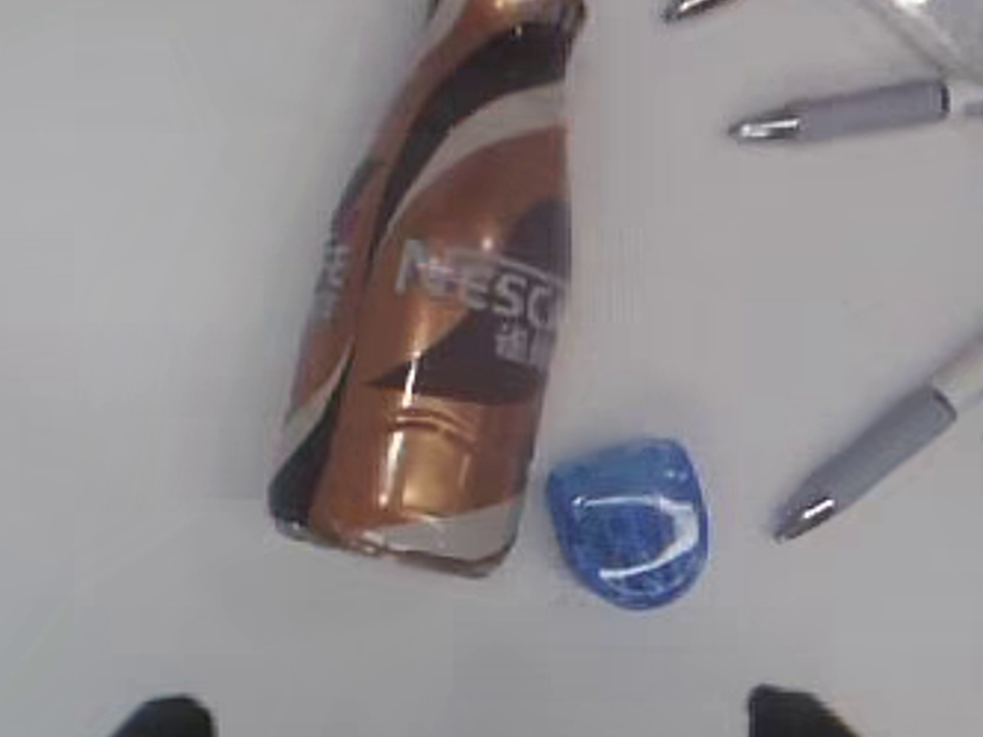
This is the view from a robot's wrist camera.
- the blue pencil sharpener width (real): 3.7 centimetres
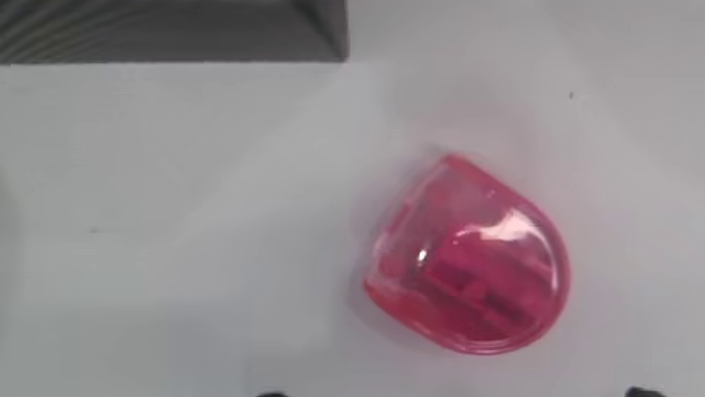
- the pink pencil sharpener width (real): 4.2 centimetres
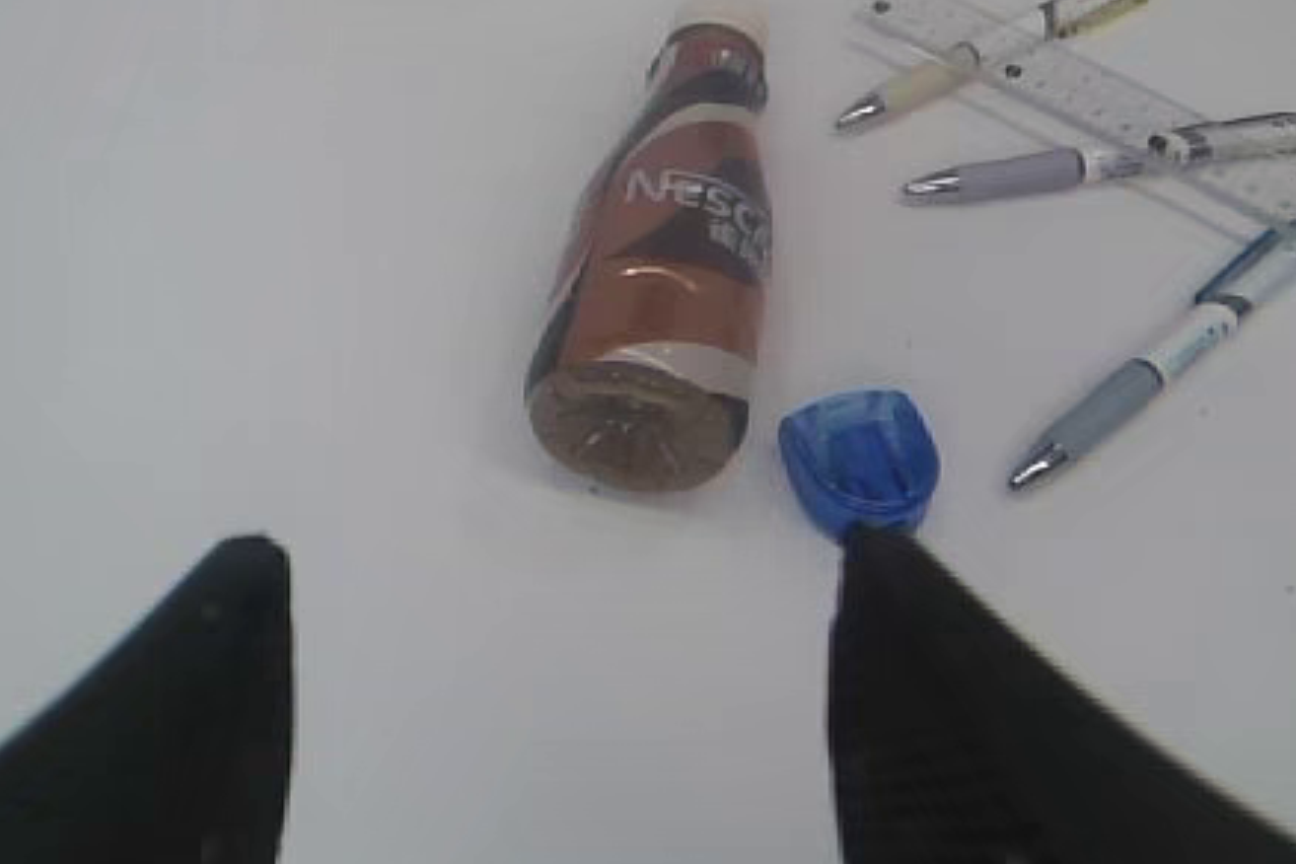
- the coffee width (real): 5.4 centimetres
